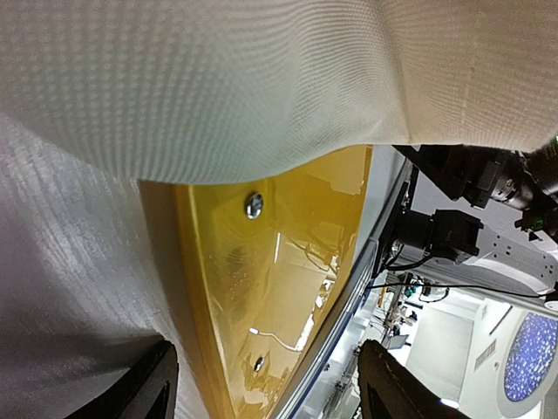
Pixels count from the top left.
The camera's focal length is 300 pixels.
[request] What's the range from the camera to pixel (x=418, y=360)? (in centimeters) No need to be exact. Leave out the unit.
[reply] 408
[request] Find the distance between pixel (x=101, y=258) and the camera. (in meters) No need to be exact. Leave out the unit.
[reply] 0.06
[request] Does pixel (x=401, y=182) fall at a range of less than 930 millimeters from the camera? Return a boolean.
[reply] True
